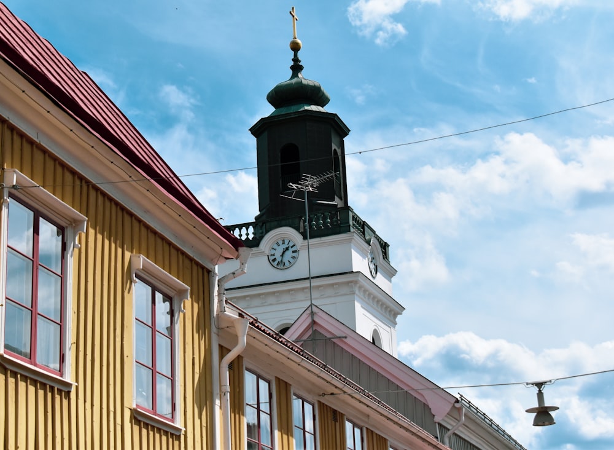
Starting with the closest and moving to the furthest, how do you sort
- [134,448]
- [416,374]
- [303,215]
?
[134,448]
[416,374]
[303,215]

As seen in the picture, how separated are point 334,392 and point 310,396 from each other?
27.4 inches

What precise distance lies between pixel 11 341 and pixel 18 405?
0.49 m

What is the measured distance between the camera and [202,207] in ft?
41.5

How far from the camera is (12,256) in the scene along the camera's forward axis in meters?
8.91

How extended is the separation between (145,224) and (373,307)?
3404 cm

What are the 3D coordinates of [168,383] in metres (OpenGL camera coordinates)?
(-1.35, -1.54, -11.26)

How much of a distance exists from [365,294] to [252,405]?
30.8 m

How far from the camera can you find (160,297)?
11586 millimetres

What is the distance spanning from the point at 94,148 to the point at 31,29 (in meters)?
2.03

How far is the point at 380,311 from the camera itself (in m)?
45.8

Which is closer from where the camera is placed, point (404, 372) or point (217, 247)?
point (217, 247)

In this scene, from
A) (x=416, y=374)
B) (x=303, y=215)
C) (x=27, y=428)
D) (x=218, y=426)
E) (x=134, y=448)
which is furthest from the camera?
(x=303, y=215)

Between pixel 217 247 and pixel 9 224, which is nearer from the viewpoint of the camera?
pixel 9 224

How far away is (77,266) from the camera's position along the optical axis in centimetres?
984

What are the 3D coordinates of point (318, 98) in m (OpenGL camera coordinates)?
(0.50, 5.27, -47.94)

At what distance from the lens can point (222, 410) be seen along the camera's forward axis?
1231 centimetres

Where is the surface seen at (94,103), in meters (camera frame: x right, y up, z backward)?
(-2.13, 1.22, -11.59)

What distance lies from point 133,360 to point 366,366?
14107 millimetres

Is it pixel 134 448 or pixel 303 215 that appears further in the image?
pixel 303 215

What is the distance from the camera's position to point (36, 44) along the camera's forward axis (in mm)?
11266

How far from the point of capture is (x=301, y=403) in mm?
15258

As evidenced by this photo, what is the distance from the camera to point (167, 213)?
458 inches
